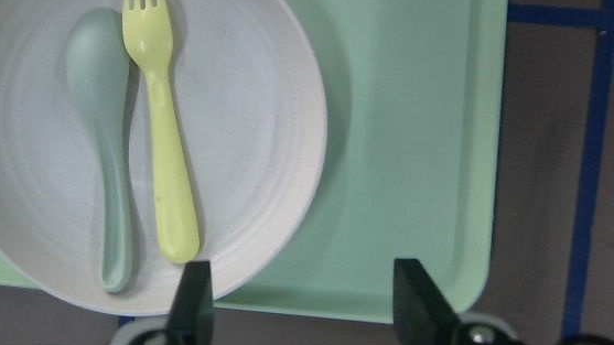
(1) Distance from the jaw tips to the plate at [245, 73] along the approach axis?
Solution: 12.0 centimeters
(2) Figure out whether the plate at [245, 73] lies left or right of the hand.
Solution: left
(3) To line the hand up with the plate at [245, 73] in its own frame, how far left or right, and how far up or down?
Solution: left: 2.3 centimeters, then up: 6.2 centimeters
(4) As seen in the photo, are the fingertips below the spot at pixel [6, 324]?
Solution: no
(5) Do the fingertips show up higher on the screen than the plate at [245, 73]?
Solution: no
